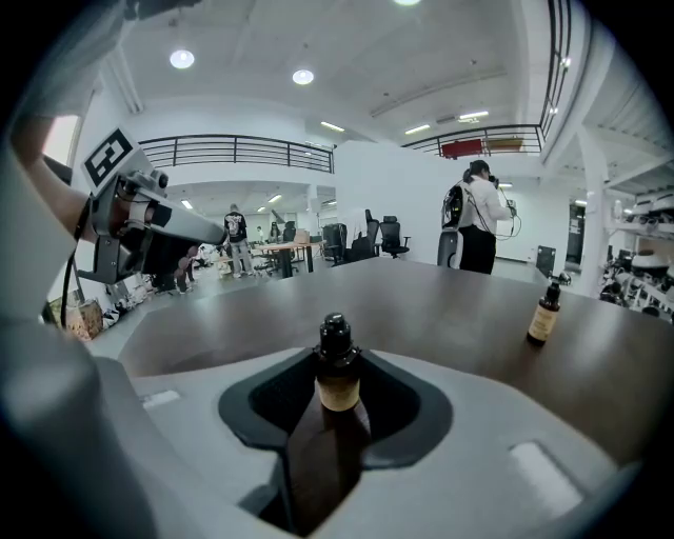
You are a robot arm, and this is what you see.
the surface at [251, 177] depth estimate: 3.22 meters
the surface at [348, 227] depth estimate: 2.05 meters
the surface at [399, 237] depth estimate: 3.46 meters
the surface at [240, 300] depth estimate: 0.30 meters
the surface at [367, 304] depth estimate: 0.27 meters
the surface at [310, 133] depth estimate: 4.86 meters
